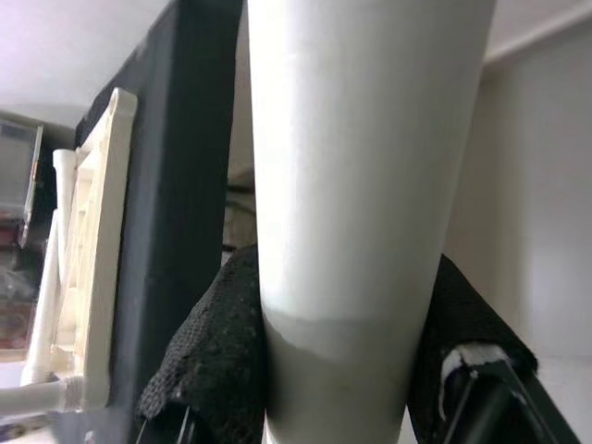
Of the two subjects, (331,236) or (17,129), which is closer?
(331,236)

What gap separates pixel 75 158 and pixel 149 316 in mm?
519

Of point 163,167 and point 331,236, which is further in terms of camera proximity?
point 163,167

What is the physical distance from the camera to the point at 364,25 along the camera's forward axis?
0.161ft

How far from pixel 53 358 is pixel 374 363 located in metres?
0.84

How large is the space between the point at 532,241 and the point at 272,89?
86.8 centimetres

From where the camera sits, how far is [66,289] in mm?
758

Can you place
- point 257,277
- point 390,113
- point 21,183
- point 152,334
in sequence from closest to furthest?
1. point 390,113
2. point 257,277
3. point 152,334
4. point 21,183

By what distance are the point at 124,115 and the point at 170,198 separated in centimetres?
21.3

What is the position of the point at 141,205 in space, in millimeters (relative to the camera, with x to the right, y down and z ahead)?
(-208, -25, 515)

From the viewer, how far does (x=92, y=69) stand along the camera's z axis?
80.7 centimetres

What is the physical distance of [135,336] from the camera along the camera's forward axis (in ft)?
1.57

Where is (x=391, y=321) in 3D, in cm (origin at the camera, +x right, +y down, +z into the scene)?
(1.5, 1.5, 5.9)

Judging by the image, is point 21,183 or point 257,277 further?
point 21,183

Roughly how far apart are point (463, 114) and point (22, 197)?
48.50 inches

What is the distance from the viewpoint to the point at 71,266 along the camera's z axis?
750 millimetres

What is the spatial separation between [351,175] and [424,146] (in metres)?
0.01

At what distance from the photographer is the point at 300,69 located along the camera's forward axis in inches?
2.08

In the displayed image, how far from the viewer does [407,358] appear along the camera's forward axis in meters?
0.06

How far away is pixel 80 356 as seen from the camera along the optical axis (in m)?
0.56

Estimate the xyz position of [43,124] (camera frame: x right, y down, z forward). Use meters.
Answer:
(-0.699, -0.278, 1.056)

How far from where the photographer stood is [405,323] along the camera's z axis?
6.1 cm

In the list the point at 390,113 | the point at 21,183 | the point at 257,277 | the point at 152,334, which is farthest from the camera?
the point at 21,183
